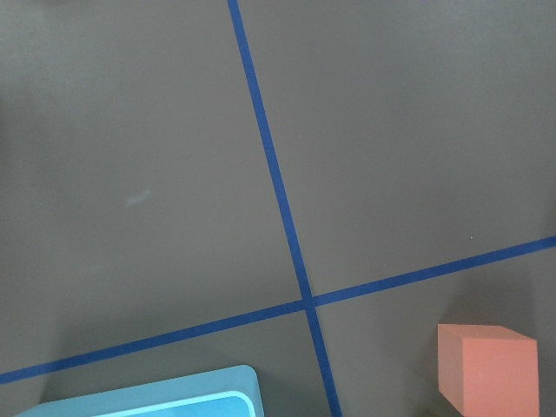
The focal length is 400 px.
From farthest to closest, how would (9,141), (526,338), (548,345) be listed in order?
(9,141), (548,345), (526,338)

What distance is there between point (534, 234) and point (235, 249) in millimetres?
293

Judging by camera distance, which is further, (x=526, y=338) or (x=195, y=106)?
(x=195, y=106)

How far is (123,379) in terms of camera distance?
398 millimetres

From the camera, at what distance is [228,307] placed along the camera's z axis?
0.40m

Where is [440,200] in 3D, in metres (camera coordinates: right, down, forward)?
(0.161, -0.010, 0.398)

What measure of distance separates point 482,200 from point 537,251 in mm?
71

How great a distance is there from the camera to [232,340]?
15.60 inches

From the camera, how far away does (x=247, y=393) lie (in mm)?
299

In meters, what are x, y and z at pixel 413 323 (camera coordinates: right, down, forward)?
(0.131, 0.110, 0.390)

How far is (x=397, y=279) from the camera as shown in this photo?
0.39 m

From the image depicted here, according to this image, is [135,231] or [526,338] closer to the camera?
[526,338]

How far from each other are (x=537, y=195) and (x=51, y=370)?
51.1 centimetres

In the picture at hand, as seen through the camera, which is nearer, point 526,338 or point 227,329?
point 526,338

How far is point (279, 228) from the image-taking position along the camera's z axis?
40.3 centimetres

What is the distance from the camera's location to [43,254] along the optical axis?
0.41 m

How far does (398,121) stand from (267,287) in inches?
8.34

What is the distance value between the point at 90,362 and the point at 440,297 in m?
0.35

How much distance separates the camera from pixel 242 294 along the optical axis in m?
0.40

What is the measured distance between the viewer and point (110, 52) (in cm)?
42.4

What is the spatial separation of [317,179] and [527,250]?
8.47 inches

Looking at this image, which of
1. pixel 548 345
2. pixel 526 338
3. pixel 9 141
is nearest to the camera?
pixel 526 338

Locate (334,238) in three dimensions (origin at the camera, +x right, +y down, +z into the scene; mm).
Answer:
(56, 28, 400)
